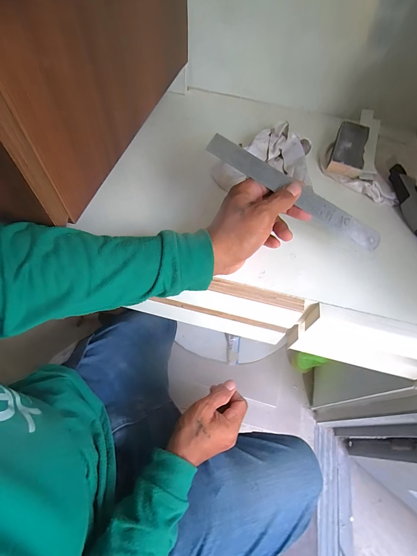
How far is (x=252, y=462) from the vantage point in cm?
41.1

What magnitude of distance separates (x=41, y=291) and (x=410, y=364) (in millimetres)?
470

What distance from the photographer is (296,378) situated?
759mm

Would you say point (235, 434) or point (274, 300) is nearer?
point (274, 300)

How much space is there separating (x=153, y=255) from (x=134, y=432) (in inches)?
12.67

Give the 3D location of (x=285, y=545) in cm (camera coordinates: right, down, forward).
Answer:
(11.1, 38.8, 37.7)

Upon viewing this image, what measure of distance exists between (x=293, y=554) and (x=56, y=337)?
2.516 feet

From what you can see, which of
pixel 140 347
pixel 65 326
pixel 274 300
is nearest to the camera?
pixel 274 300

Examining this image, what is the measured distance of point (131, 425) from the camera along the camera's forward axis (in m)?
0.429

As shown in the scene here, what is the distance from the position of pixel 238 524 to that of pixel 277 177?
460 millimetres

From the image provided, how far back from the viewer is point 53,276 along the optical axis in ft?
0.813

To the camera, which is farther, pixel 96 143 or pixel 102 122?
pixel 96 143

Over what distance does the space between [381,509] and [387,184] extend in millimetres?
806

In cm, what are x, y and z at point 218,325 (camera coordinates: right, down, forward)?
(1.6, 7.7, 41.9)

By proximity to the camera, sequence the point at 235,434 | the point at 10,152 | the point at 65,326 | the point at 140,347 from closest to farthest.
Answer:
the point at 10,152, the point at 235,434, the point at 140,347, the point at 65,326

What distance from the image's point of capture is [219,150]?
0.314 m

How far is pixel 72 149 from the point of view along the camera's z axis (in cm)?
34.8

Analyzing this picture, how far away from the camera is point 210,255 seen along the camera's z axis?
0.921 ft

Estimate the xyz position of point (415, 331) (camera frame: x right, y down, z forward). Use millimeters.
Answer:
(243, 64, 306)

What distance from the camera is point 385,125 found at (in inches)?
20.43

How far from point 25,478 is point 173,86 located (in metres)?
0.687

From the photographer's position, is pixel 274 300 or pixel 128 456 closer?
pixel 274 300

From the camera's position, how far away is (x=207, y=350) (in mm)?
756
